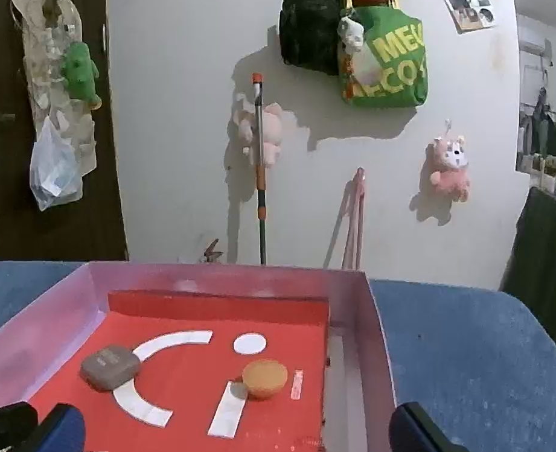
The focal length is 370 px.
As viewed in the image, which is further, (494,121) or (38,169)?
(494,121)

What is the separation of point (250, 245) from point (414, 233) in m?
0.713

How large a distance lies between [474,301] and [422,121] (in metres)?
1.095

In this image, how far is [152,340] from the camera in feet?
1.158

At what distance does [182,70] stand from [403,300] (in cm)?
134.9

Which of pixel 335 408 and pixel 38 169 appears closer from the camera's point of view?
pixel 335 408

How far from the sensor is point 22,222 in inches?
38.51

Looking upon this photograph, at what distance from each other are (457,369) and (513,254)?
4.679 ft

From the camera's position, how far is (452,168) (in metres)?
1.304

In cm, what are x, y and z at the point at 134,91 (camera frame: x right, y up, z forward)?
(-60.5, 62.0, 147.7)

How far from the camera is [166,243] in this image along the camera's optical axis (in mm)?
1679

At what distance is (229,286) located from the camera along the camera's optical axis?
382 mm

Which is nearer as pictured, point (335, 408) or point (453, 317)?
point (335, 408)

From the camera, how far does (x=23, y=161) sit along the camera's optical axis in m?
0.981

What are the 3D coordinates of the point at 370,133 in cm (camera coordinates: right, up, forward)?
(36.8, 37.4, 140.9)

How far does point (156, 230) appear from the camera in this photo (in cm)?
166.6

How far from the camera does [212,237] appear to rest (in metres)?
1.635

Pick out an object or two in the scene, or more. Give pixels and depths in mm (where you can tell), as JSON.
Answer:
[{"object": "pink-walled red tray", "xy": [373, 339]}, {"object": "grey rounded-square case", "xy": [108, 367], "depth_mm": 284}, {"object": "orange round puff", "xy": [264, 378], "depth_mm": 281}]
